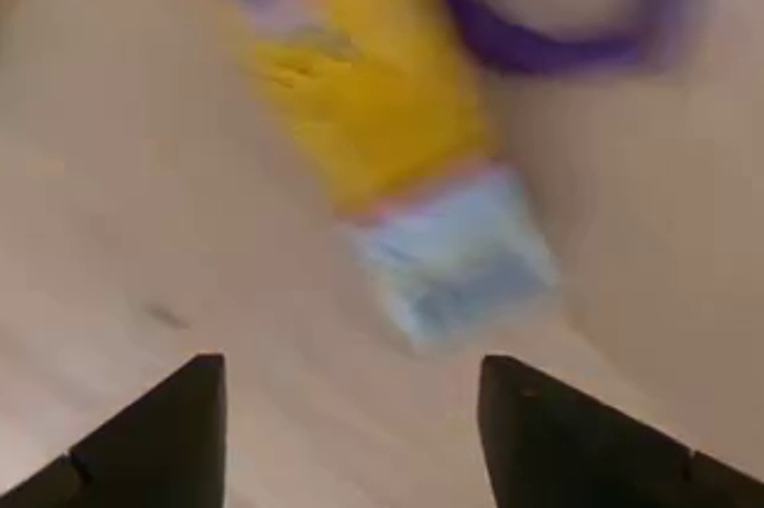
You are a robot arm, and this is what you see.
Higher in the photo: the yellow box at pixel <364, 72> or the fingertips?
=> the yellow box at pixel <364, 72>
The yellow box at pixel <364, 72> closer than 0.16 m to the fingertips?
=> yep
